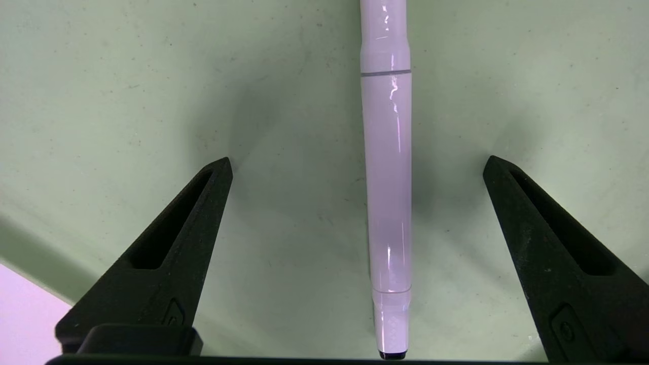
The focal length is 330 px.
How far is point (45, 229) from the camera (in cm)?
13.5
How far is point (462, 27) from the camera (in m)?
0.105
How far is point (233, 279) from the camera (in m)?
0.139
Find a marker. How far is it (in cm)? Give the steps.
Pixel: (387, 177)
Edge pixels: (366, 180), (411, 178)
Apparent size = sqrt((411 - 366)**2 + (180 - 178)**2) = 45 px
Real size ~ 1.5 cm
Distance from the camera = focal length * real size / apparent size = 330 * 1.5 / 45 = 11.0 cm
